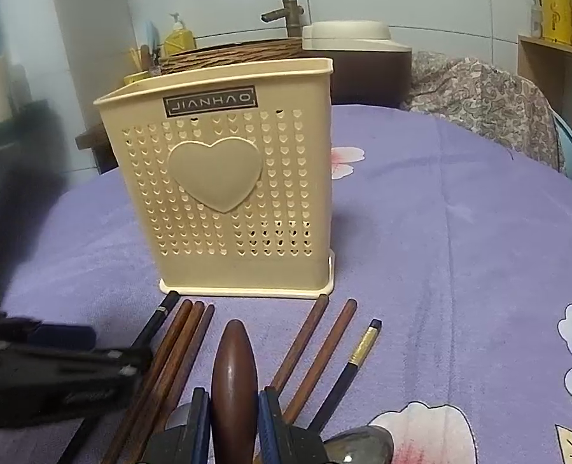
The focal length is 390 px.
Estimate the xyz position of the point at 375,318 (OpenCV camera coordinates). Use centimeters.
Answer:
(6.0, 5.5, 25.0)

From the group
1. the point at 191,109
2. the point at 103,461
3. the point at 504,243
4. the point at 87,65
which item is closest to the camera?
the point at 103,461

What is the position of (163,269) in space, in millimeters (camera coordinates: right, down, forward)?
(-91, 27, 280)

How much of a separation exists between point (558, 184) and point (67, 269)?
0.58 metres

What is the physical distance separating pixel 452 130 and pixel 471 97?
244mm

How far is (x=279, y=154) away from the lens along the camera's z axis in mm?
218

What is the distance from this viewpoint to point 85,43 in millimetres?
912

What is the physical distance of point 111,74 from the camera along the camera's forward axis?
1.05 m

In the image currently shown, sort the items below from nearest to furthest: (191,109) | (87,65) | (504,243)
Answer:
(191,109) → (504,243) → (87,65)

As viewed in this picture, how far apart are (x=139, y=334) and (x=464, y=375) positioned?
0.21 meters

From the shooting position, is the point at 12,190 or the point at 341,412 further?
the point at 341,412

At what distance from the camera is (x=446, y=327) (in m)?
0.24

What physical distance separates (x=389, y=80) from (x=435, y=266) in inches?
22.72

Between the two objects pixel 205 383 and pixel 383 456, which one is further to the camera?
pixel 205 383

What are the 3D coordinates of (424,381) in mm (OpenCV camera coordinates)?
(82, 82, 204)

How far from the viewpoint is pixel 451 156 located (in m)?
0.48

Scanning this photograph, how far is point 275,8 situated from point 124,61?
50.8 cm

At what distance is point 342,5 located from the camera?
107.6 centimetres

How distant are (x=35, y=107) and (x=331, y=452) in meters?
1.02

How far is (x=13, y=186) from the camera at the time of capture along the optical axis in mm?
113

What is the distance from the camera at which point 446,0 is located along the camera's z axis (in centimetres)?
101.1

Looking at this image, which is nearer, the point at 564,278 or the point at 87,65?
the point at 564,278

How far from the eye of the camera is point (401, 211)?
36.8 cm
